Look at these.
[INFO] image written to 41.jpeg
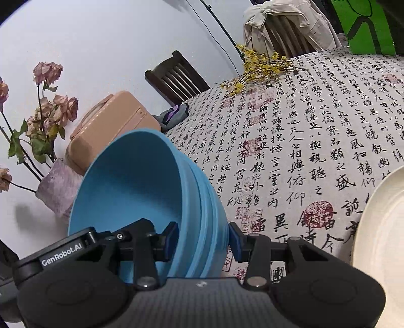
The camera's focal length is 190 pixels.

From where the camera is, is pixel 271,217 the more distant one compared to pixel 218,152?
nope
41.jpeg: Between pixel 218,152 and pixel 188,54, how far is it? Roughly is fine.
approximately 125 centimetres
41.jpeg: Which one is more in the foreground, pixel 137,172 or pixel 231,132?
pixel 137,172
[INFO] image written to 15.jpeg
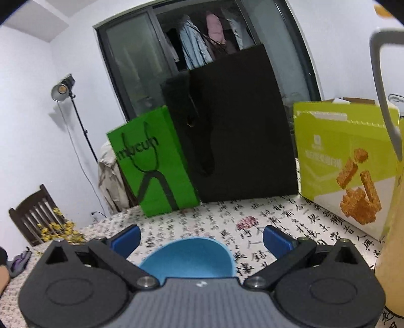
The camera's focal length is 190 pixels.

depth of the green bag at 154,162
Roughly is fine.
approximately 47 centimetres
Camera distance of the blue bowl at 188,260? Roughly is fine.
approximately 29 centimetres
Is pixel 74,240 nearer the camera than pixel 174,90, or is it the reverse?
pixel 174,90
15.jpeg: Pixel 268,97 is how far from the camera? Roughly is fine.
approximately 32 centimetres
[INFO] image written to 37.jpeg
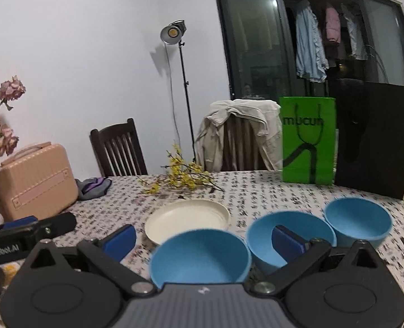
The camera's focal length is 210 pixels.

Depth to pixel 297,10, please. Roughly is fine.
approximately 201 centimetres
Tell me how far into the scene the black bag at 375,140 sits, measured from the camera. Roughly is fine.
approximately 44 centimetres
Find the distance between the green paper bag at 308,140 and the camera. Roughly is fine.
approximately 58 centimetres
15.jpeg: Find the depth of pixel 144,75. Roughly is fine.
approximately 173 centimetres
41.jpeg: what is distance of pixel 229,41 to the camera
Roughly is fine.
approximately 140 centimetres
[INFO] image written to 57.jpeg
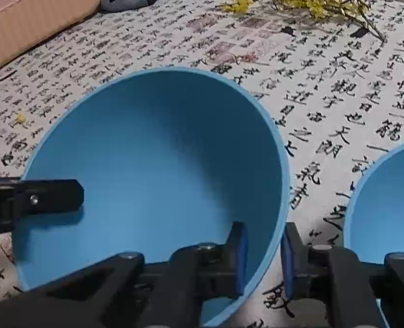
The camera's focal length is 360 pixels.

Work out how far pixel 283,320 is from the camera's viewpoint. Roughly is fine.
approximately 20 centimetres
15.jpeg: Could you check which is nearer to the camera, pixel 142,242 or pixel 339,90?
pixel 142,242
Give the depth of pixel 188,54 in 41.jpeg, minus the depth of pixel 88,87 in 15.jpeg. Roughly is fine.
-24 centimetres
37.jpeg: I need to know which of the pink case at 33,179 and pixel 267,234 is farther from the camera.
the pink case at 33,179
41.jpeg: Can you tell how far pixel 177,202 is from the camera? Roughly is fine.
approximately 17 centimetres
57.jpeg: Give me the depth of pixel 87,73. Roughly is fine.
approximately 50 centimetres
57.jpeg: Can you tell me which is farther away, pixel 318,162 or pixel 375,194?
pixel 318,162
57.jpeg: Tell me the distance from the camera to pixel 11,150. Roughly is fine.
approximately 40 centimetres
